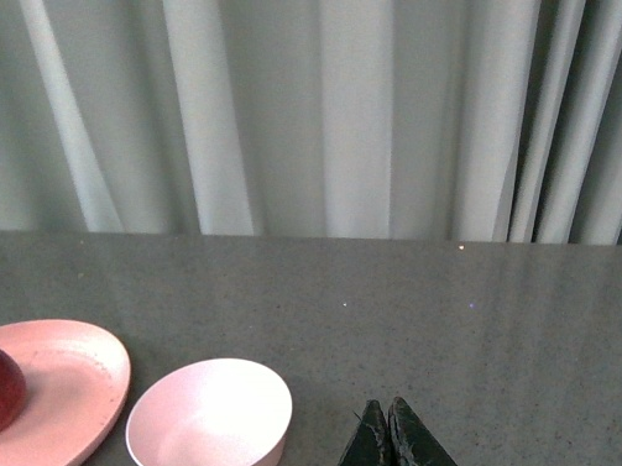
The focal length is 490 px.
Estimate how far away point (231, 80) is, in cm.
60.4
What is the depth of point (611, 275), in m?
0.63
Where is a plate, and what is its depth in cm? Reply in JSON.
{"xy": [72, 361], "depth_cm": 47.9}
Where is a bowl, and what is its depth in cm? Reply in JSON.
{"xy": [207, 427], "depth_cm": 40.7}
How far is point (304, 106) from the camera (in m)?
0.63
